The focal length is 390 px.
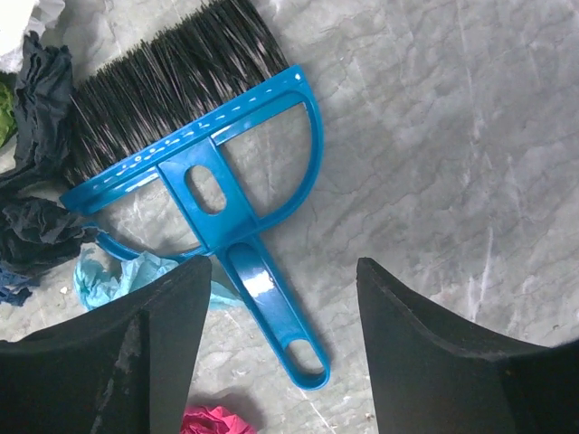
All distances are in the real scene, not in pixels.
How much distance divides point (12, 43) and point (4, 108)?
0.106 ft

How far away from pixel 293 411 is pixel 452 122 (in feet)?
0.486

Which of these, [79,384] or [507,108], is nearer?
[79,384]

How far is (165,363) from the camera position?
0.100 m

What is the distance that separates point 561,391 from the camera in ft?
0.127

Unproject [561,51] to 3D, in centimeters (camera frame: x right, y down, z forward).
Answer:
(9.4, -5.7, 13.3)

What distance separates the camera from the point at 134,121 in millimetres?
149

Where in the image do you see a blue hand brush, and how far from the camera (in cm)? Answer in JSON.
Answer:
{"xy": [232, 231], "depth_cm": 16.0}

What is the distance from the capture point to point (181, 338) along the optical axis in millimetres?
113

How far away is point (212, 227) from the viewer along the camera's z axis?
16.0 centimetres

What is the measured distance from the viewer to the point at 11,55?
13.0 centimetres

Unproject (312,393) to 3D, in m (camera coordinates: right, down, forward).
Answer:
(0.011, 0.083, 0.184)

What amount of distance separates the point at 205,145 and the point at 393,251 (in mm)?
85

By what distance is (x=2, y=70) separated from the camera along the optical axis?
135mm

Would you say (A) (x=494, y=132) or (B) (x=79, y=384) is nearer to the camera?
(B) (x=79, y=384)

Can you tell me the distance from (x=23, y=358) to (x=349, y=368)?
0.497ft

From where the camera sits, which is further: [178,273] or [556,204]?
[556,204]

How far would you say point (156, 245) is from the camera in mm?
168
